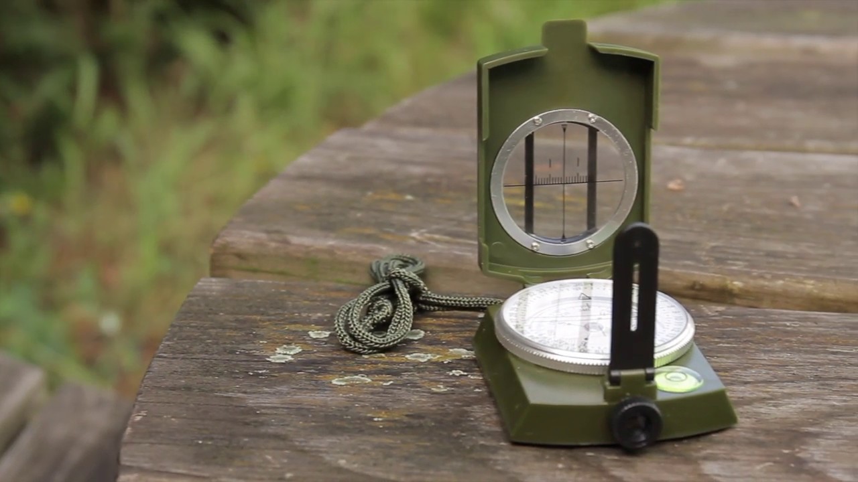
how far between the braided green lanyard cord at <394, 306> and the compass base plate at <584, 399>
[1] 9.1 centimetres
[2] 14.0 centimetres
=> 1
Which is farther from the spot the photo was taken from, the compass base plate at <584, 399> or the braided green lanyard cord at <394, 306>?
[1] the compass base plate
[2] the braided green lanyard cord
=> 2
Please compute the straight-line distance between the compass dial at <582, 326> and the olive green compass at <578, 250>.
[1] 2.1 centimetres
[2] 9.8 centimetres
[3] 5.8 centimetres
[4] 3.5 centimetres
=> 4
